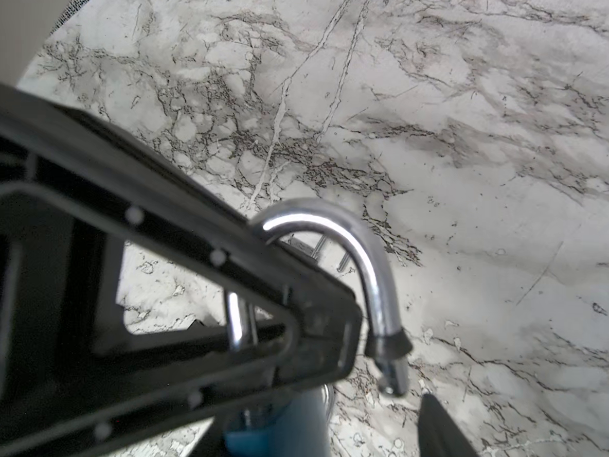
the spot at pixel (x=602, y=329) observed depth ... 0.199 metres.
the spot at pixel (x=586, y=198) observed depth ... 0.227 metres.
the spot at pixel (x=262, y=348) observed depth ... 0.072 metres.
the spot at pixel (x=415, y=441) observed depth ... 0.208 metres.
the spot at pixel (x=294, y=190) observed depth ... 0.295 metres.
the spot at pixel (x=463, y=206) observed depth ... 0.250 metres.
